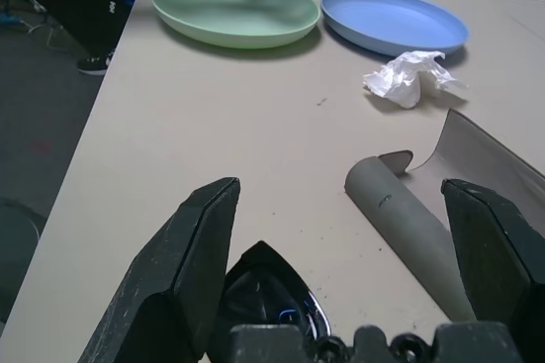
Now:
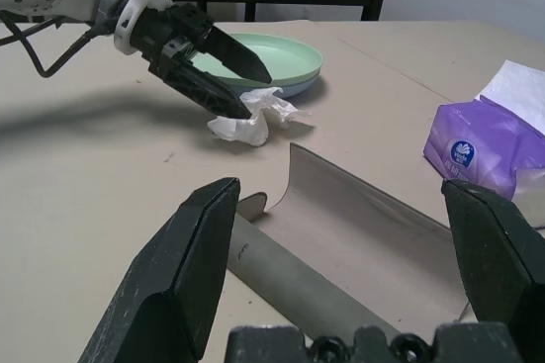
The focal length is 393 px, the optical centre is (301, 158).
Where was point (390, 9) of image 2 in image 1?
out of view
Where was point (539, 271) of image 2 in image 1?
on the gripper
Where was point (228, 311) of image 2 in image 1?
[361, 251]
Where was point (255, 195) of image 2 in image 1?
[402, 152]
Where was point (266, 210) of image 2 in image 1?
[407, 170]
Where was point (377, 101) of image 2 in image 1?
[543, 88]
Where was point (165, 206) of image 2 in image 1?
[314, 144]
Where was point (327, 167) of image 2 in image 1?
[486, 141]
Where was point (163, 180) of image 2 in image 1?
[315, 120]
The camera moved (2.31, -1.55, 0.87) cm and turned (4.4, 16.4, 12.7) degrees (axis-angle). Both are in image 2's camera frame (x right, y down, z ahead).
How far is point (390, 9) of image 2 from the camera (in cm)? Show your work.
Same point in image 1: out of view, so can't triangulate
Depth: about 180.2 cm
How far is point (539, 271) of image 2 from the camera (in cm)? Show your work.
Same point in image 1: it moves with the camera, so can't triangulate
Depth: about 7.8 cm
